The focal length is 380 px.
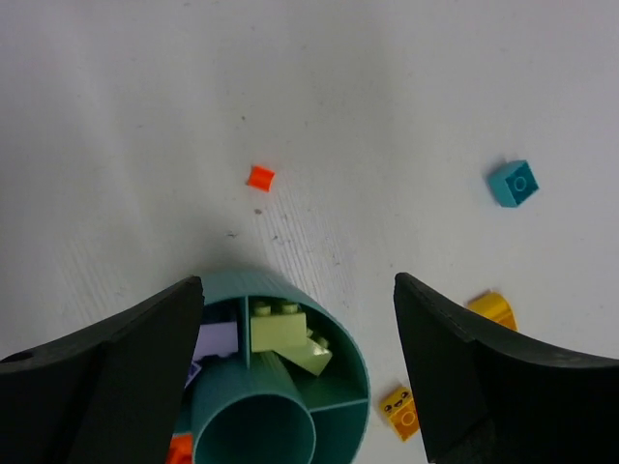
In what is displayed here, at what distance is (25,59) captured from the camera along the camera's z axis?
23.8 centimetres

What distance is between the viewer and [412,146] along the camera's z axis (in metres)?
0.328

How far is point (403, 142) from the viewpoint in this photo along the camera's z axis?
1.068ft

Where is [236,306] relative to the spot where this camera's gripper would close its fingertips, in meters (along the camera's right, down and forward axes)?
(-0.038, 0.023, 0.073)

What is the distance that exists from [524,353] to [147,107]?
268 millimetres

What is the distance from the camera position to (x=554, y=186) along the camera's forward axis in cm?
38.3

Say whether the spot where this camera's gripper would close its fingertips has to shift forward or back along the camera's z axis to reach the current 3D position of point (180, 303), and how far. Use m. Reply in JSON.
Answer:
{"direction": "back", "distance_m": 0.027}

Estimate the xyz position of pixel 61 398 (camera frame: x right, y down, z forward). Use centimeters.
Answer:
(-4.3, 2.8, 6.5)

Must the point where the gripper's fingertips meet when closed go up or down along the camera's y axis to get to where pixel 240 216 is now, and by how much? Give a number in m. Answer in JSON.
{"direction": "up", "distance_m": 0.033}

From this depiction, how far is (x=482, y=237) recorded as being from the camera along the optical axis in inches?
14.26

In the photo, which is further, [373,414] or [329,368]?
[373,414]

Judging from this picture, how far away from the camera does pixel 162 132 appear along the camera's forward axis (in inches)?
10.50

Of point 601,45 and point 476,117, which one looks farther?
point 601,45

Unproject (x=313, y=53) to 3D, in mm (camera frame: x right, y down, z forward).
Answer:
(2, -140, 293)

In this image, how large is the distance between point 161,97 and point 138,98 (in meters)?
0.014

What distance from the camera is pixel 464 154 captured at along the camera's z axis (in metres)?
0.345

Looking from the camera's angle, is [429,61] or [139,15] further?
[429,61]

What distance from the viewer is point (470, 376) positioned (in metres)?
0.077

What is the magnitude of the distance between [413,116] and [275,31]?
0.433ft

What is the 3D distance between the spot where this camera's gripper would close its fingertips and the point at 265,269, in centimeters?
15.5

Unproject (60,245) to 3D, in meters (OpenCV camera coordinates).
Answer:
(-0.169, 0.007, 0.255)

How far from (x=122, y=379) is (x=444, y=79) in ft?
1.106

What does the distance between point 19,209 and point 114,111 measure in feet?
0.289

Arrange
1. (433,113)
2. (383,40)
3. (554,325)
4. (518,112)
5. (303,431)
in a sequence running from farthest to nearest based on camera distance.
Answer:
(554,325), (518,112), (433,113), (383,40), (303,431)

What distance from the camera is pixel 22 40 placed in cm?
23.6

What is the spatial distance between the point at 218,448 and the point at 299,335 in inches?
3.35

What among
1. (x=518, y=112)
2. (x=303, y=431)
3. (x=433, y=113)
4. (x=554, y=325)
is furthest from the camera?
(x=554, y=325)
